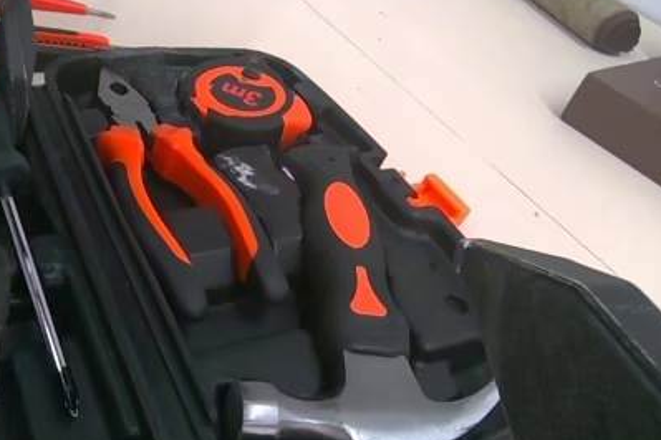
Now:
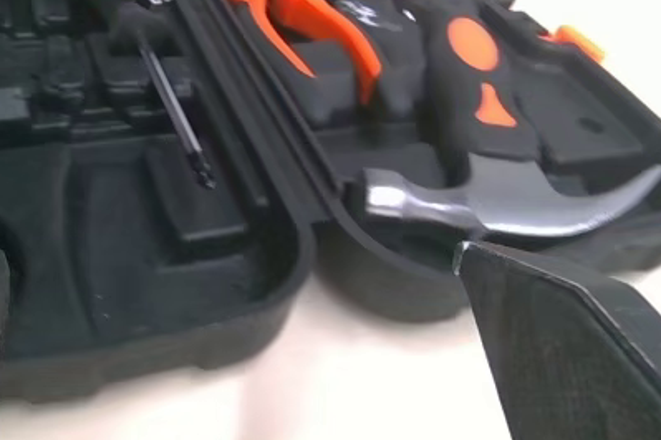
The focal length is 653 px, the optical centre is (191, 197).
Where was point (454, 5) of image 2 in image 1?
[330, 163]
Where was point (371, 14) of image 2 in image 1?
[250, 172]
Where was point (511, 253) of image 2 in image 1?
on the gripper
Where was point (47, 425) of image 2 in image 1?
out of view
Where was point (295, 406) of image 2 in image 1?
out of view
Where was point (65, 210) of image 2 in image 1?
out of view
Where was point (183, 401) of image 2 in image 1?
out of view
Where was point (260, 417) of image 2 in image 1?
out of view
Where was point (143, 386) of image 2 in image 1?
out of view
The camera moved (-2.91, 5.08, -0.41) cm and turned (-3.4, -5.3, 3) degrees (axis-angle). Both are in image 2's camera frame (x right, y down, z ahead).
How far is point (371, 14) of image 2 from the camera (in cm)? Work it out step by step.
Same point in image 1: (250, 172)
Lens distortion: small
Without the rotation = (250, 172) rotated by (3.4, 5.3, -3) degrees = (310, 128)
Parallax in y = 128 - 14 = 114 px
Pixels from centre = 128 - 197 = -69 px
Depth = (focal length * move down - pixels from centre * move ahead) / parallax = (653 * 5.08 - (-69) * (-0.41)) / 114 = (3317.24 - 28.29) / 114 = 3288.95 / 114 = 28.9 cm
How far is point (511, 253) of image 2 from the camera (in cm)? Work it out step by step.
Same point in image 1: it moves with the camera, so can't triangulate
Depth by eye ≈ 9.1 cm
